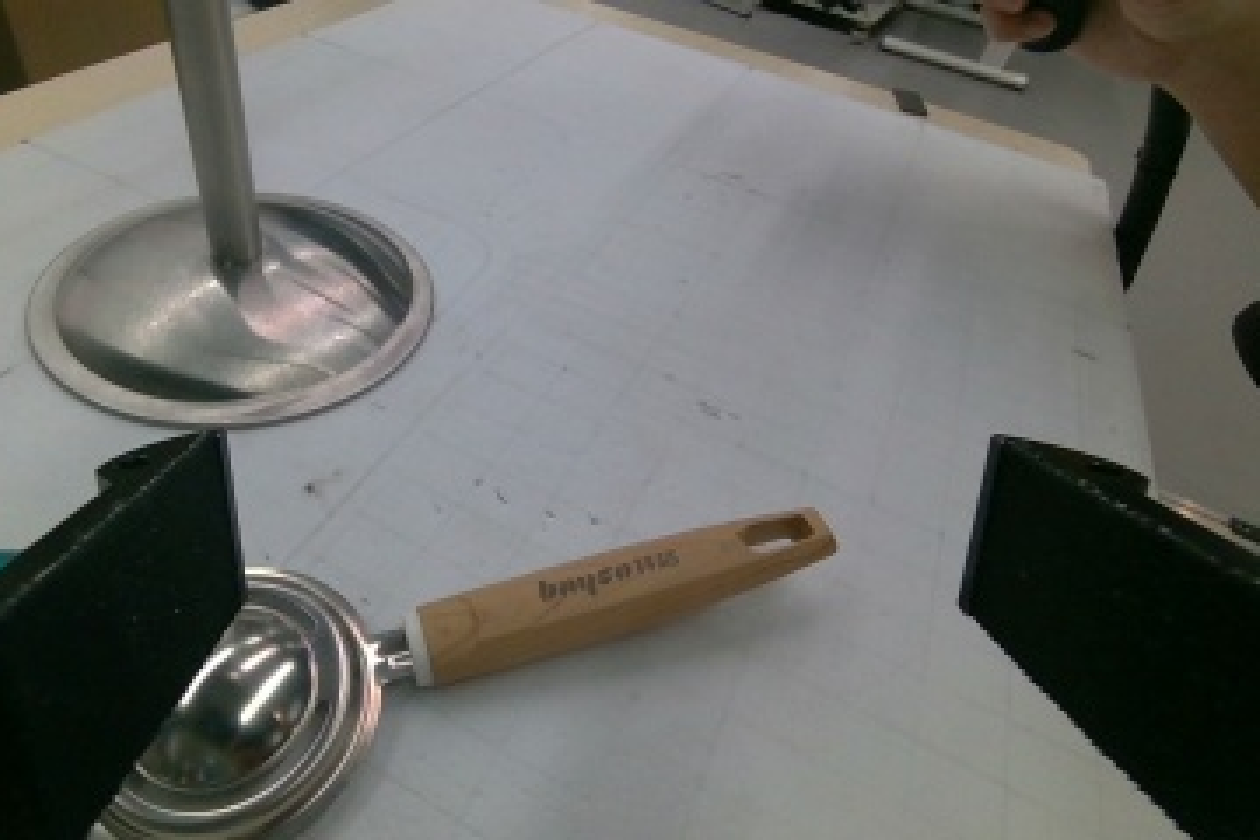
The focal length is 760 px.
<question>How wide is the handle at column 572, row 603 from the gripper's point of view? Answer in a sentence.</question>
<answer>My estimate is 0.9 inches.</answer>
